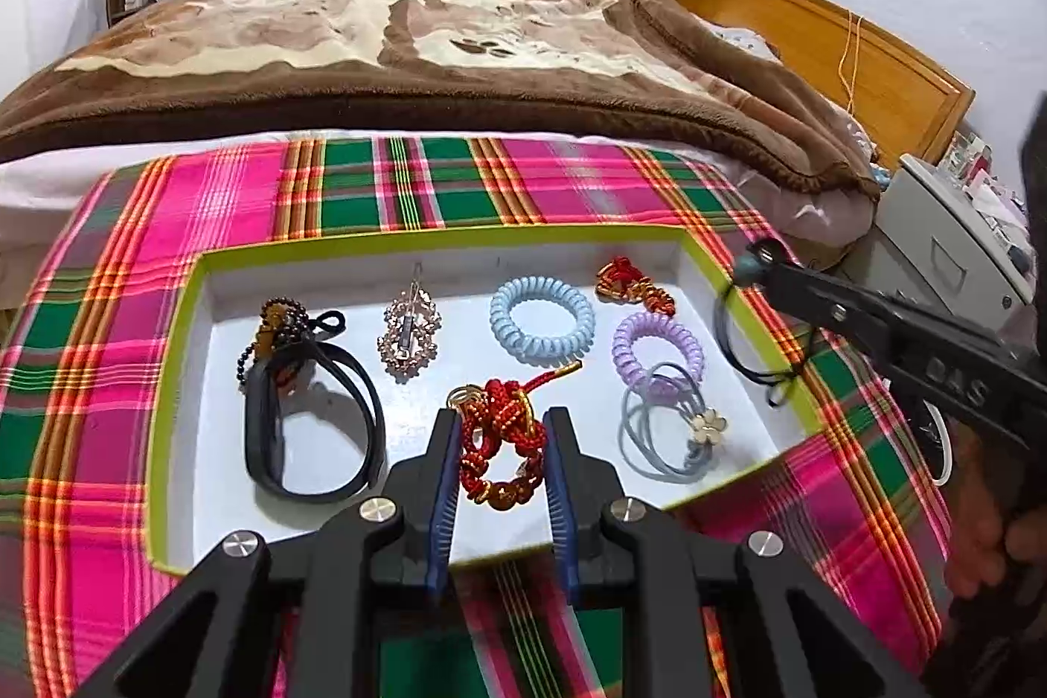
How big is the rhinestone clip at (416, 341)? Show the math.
Physical size ≈ 3.3 cm
Edges: (385, 310), (434, 359)
Apparent size = √((434 - 385)² + (359 - 310)²) = 69 px
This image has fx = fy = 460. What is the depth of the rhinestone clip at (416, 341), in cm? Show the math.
Distance = focal length · physical size / apparent size = 460 · 3.3 / 69 = 22.0 cm
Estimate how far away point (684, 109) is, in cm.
52.5
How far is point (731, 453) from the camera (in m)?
0.19
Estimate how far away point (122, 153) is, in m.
0.35
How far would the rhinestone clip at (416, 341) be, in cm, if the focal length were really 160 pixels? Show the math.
Distance = focal length · physical size / apparent size = 160 · 3.3 / 69 = 7.7 cm
